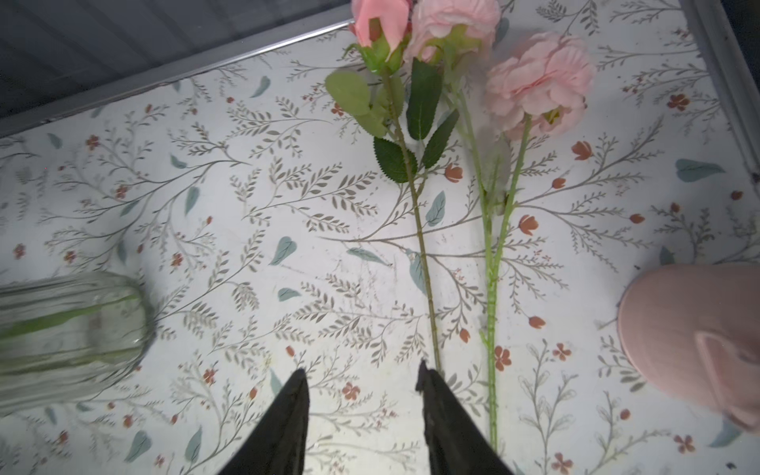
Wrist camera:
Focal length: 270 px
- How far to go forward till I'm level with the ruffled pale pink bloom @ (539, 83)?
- ~0.159 m
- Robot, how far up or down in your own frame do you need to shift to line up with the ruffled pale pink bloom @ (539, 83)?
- up: 0.092 m
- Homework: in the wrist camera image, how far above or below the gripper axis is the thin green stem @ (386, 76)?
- up: 0.098 m
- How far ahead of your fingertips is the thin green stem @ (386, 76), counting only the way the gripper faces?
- ~0.210 m
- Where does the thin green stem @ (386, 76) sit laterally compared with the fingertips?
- right: 0.014 m
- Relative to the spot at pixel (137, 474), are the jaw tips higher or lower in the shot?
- higher
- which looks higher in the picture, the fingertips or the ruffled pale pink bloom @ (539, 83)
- the ruffled pale pink bloom @ (539, 83)
